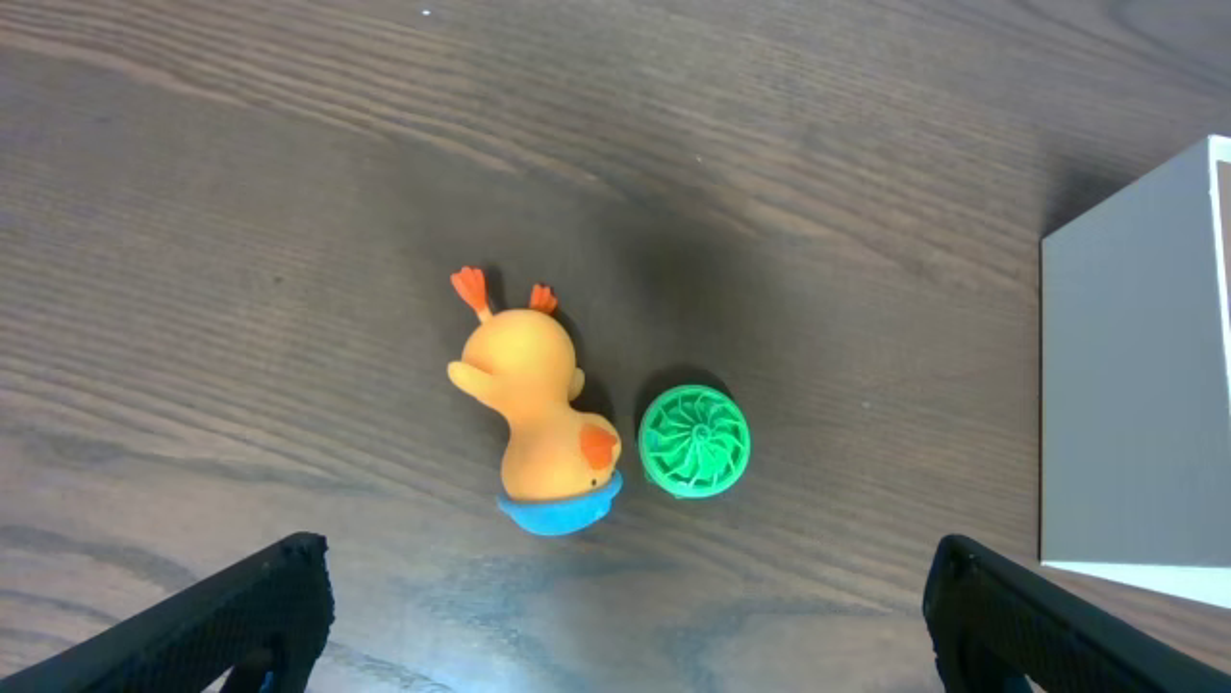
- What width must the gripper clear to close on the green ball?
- Around 2.0 inches, I'd say.
